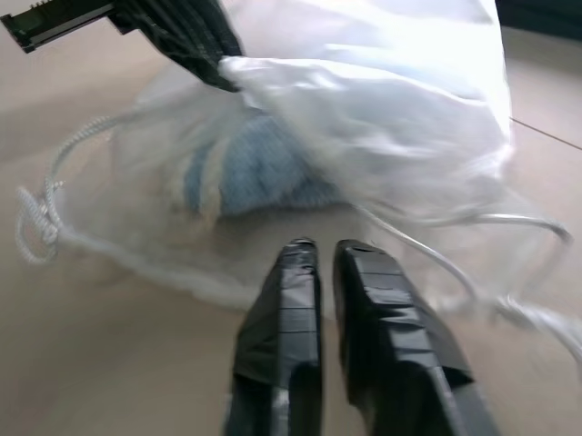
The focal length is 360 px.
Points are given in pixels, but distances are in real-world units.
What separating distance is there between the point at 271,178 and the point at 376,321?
84 mm

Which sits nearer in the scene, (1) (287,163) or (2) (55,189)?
(1) (287,163)

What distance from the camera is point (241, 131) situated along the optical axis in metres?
0.14

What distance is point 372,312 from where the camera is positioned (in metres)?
0.06

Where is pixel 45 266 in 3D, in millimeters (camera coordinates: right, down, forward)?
(-105, 21, 155)

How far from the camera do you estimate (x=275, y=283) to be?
7.0 cm

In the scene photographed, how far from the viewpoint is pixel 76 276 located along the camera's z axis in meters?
0.15

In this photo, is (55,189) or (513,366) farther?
(55,189)

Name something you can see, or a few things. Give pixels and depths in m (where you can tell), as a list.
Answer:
- light blue towel (255, 177): 0.136 m
- knotted white cord (35, 218)

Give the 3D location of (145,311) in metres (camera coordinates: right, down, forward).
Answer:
(-0.053, 0.036, 0.137)

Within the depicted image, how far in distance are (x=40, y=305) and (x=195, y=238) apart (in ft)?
0.22

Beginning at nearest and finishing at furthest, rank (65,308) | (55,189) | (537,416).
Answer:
(537,416)
(65,308)
(55,189)

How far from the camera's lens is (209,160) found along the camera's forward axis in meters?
0.14

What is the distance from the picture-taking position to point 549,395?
0.342 feet

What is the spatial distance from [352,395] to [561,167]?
0.566 ft

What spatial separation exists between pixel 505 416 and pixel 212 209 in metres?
0.12

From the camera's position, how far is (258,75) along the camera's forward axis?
0.11 m

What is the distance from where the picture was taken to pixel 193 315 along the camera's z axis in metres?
0.13
